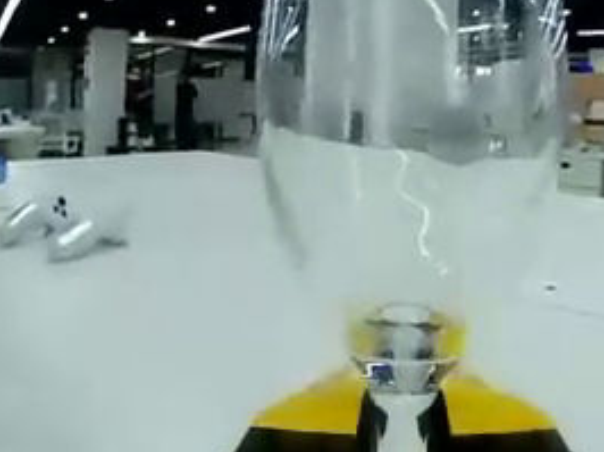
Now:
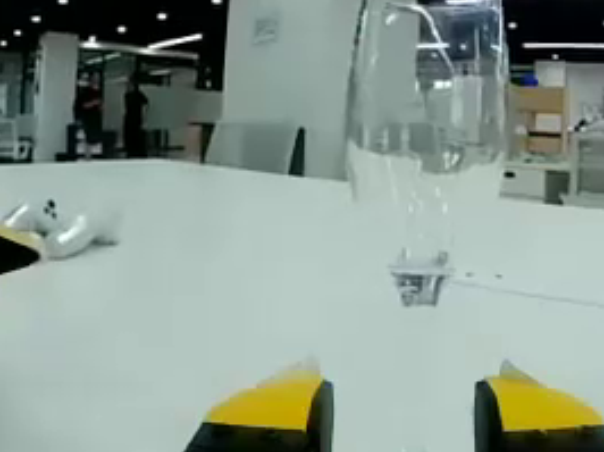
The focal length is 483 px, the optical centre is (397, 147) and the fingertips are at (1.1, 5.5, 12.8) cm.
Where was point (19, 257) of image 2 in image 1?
out of view
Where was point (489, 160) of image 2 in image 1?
[533, 152]
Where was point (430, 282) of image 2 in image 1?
[403, 372]
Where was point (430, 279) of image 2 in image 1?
[402, 369]
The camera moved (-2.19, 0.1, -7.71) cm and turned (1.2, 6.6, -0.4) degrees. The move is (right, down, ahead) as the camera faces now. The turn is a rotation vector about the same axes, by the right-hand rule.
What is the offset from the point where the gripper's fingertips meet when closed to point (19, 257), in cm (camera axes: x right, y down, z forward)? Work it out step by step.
Match in image 1: out of view, so can't triangulate
Estimated depth ≈ 21.8 cm
Right of the camera ≈ -22.6 cm
Down from the camera ≈ 6.6 cm
Offset = (right, down, depth) − fingertips = (-22.6, 6.6, 21.8) − (1.1, 5.5, 12.8) = (-23.7, 1.1, 9.0) cm
Between the fingers? no
